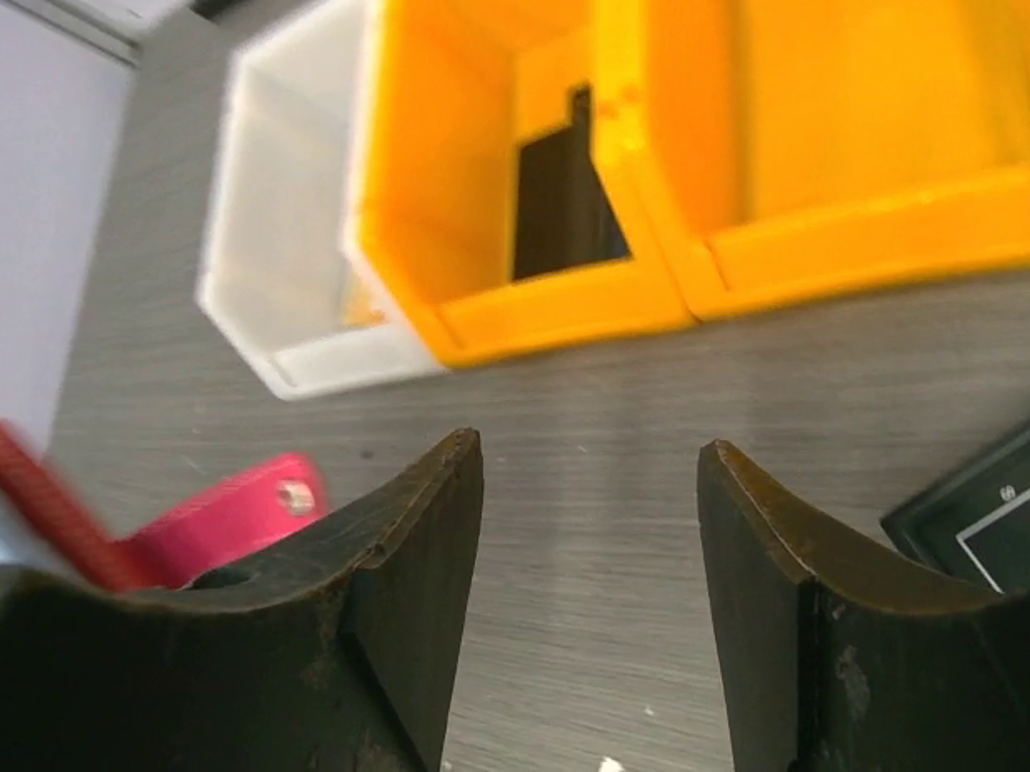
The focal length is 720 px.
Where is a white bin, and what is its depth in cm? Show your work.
Position in the image: (277, 272)
Edges: (273, 28), (329, 392)
Size in pixels = √((329 − 273)² + (392 − 28)²) = 368 px
Physical size ≈ 18.8 cm
Depth = focal length × physical size ÷ size in pixels = 720 × 18.8 ÷ 368 = 36.8 cm
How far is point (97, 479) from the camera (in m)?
0.541
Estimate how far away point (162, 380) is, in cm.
51.6
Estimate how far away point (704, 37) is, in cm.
26.6
